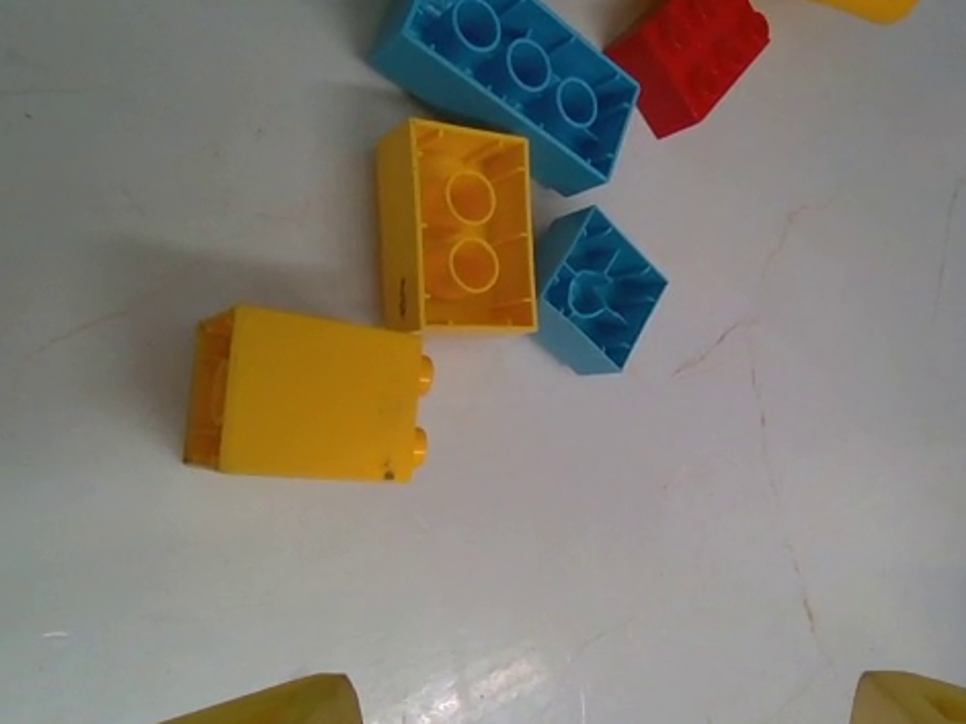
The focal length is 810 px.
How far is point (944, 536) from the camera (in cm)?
35.9
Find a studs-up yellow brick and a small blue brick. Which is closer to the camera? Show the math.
Studs-up yellow brick: at (300, 396), depth ≈ 15.6 cm
Small blue brick: at (597, 288), depth ≈ 22.6 cm
Compare the depths: 15.6 < 22.6
Closer to the camera: studs-up yellow brick
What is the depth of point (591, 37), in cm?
23.9
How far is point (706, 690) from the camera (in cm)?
26.7
